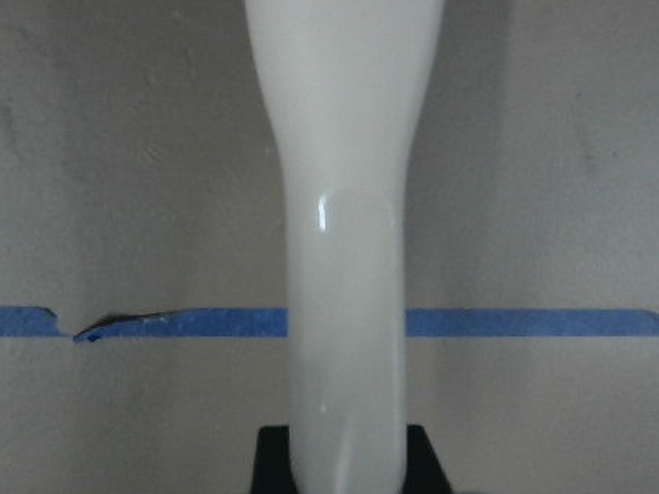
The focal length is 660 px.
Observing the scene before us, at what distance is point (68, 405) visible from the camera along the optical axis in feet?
0.67

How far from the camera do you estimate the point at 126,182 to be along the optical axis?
0.590 ft

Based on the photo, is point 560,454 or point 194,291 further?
point 560,454

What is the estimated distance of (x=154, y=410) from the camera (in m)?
0.21

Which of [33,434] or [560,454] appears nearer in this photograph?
[33,434]

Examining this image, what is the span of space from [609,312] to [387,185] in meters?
0.13

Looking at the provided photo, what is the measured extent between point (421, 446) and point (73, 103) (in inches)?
4.78

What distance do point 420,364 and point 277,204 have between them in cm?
7.2

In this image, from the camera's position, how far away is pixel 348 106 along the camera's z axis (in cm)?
12.2

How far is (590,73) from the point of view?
7.37 inches

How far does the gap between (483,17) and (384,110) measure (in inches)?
2.78

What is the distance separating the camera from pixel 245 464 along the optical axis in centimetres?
22.2

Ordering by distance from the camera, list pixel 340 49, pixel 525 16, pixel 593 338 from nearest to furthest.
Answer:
pixel 340 49
pixel 525 16
pixel 593 338

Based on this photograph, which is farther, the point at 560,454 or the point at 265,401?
the point at 560,454

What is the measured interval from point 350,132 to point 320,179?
0.01m

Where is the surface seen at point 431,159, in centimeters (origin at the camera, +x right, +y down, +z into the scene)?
(2.9, -2.5, 19.0)

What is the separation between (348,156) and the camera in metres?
0.12

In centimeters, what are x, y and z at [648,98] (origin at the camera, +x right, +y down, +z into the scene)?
(9.1, -4.3, 19.3)

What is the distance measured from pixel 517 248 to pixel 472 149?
1.42 inches

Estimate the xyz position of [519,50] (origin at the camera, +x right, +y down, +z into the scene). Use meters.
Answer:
(0.052, -0.054, 0.182)

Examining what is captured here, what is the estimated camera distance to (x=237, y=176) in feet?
0.60

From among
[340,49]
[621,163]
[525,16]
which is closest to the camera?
[340,49]

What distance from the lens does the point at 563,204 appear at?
0.20 metres
